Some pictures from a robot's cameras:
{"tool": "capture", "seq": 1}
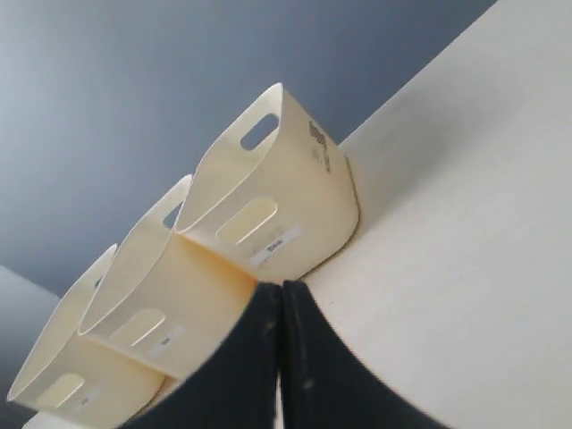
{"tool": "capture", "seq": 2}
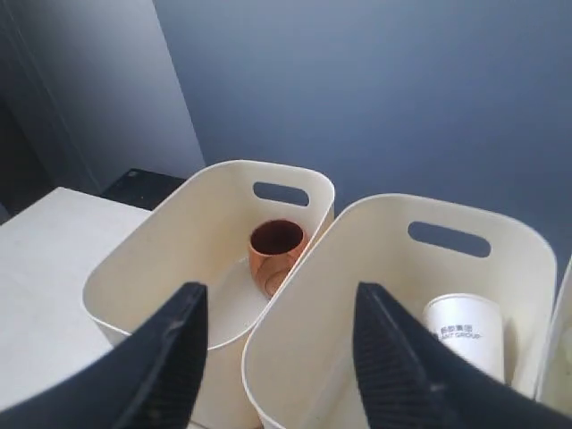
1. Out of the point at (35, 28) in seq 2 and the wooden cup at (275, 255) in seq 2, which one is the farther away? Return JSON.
{"estimate": "point at (35, 28) in seq 2"}
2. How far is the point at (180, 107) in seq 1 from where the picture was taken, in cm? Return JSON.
{"estimate_cm": 95.8}
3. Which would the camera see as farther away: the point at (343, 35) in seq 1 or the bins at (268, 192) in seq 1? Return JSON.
{"estimate": "point at (343, 35) in seq 1"}
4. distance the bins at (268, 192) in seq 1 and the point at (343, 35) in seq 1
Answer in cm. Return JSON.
{"estimate_cm": 57.3}
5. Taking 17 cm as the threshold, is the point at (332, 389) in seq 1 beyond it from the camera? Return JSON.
{"estimate": false}
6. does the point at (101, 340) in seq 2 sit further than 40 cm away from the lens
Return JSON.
{"estimate": true}
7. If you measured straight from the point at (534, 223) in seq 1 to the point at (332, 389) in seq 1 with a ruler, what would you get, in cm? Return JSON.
{"estimate_cm": 31.4}
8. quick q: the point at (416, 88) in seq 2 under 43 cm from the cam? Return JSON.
{"estimate": false}
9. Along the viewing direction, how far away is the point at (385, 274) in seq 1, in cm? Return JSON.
{"estimate_cm": 41.4}
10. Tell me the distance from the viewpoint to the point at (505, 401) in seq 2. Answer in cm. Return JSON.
{"estimate_cm": 6.7}
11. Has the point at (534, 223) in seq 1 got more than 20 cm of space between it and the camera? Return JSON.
{"estimate": true}
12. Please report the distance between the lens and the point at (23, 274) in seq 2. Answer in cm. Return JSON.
{"estimate_cm": 63.4}
